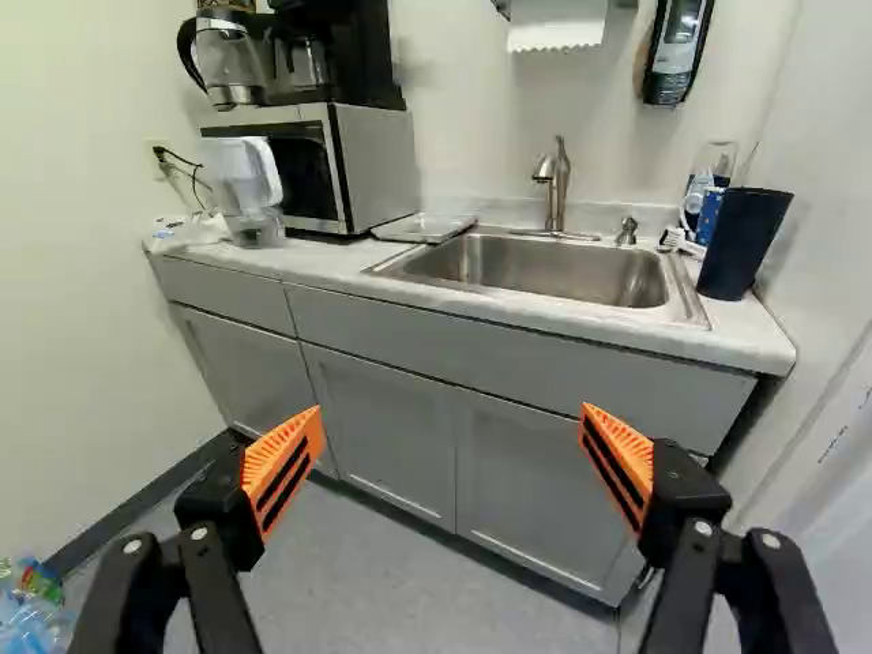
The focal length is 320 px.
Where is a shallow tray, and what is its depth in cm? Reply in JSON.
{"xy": [425, 226], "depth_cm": 94.2}
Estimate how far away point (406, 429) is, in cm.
79.1
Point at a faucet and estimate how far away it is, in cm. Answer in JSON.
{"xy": [555, 191], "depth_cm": 82.7}
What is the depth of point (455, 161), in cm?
101.6
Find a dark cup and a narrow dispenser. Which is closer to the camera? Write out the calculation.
Dark cup: pixel (743, 245), depth ≈ 48.4 cm
Narrow dispenser: pixel (677, 47), depth ≈ 64.2 cm
Compare the depths: 48.4 < 64.2
Closer to the camera: dark cup
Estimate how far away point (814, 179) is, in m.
0.456
